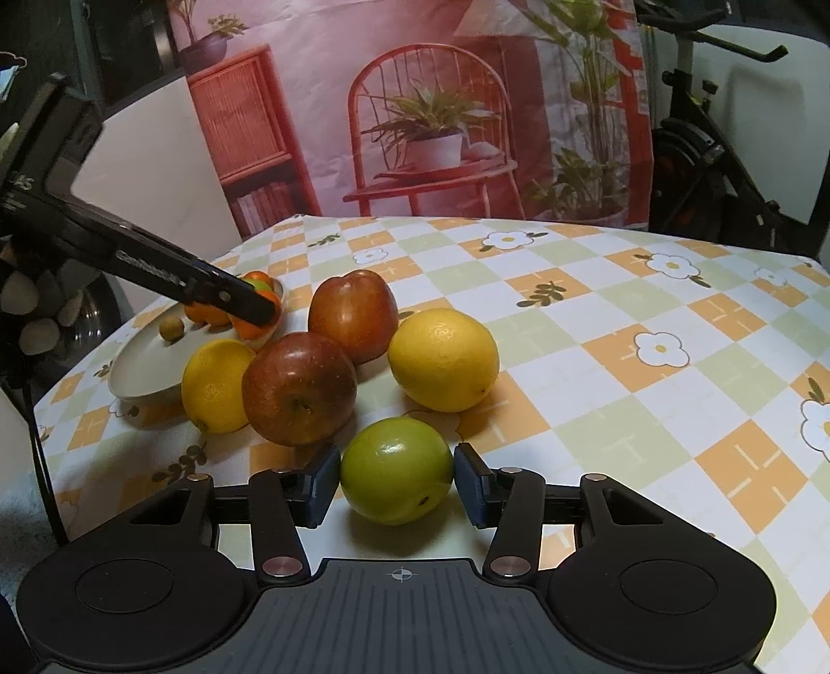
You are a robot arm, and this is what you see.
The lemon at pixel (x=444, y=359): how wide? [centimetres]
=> Around 6.0 centimetres, I'd say.
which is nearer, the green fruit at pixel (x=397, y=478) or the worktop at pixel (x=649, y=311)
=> That's the green fruit.
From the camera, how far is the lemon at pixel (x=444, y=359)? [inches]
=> Around 7.3 inches.
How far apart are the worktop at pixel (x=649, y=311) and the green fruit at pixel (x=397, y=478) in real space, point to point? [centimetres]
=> About 23.7 centimetres, straight-line.
